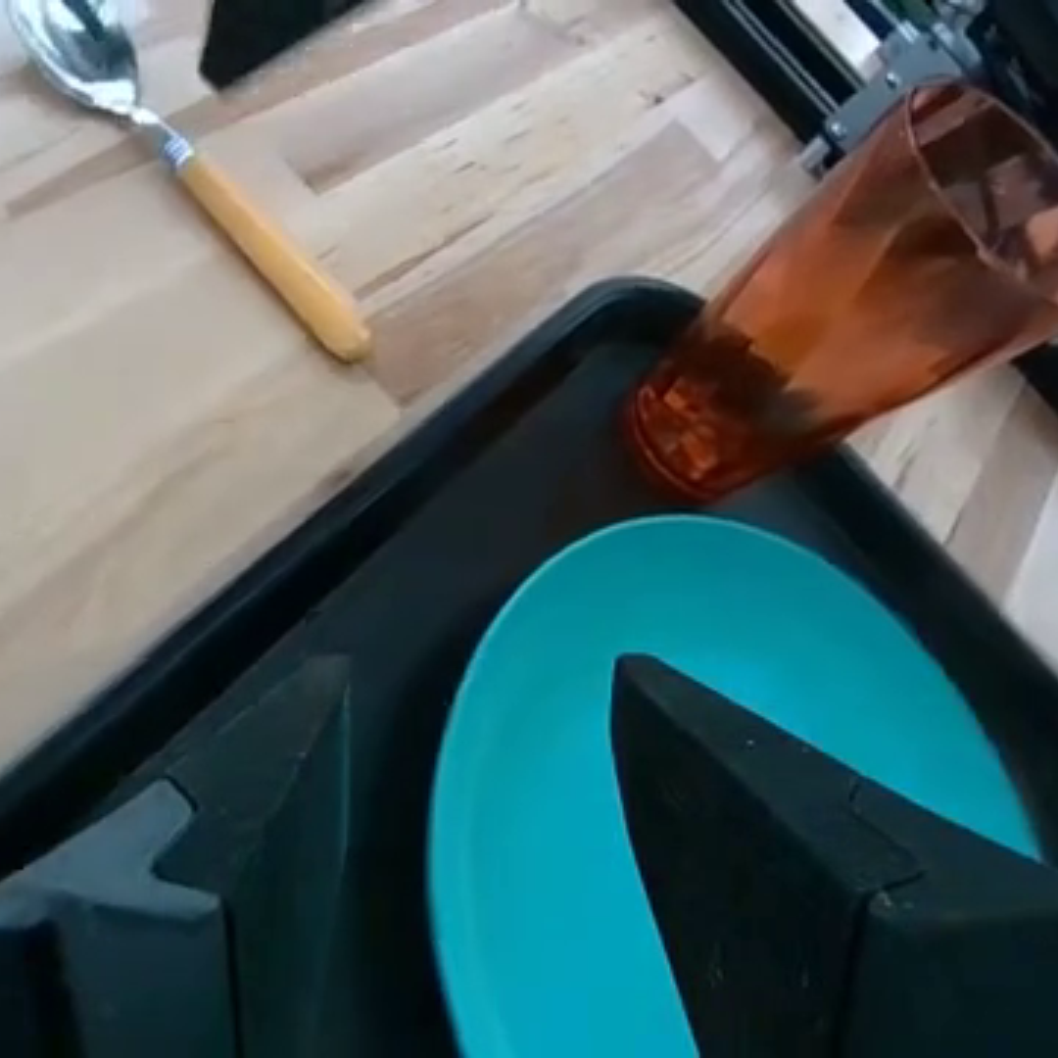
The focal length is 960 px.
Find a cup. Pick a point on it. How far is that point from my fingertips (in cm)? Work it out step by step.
Where the fingertips would meet: at (494, 703), depth ≈ 11.0 cm
Cup: at (938, 263), depth ≈ 27.8 cm
Ahead = object depth - fingertip depth = 27.8 - 11.0 = 16.8 cm
Right of the fingertips ≈ 14.7 cm
Down from the fingertips ≈ -10.0 cm
Straight-line distance = √(ahead² + right² + down²) = √(16.8² + 14.7² + (-10.0)²) = 24.5 cm
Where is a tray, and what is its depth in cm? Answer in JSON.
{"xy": [377, 592], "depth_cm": 32.0}
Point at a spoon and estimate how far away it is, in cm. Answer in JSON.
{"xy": [63, 48], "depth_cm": 34.8}
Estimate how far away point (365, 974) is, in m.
0.269
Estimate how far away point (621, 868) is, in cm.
31.4
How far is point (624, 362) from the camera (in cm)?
42.0
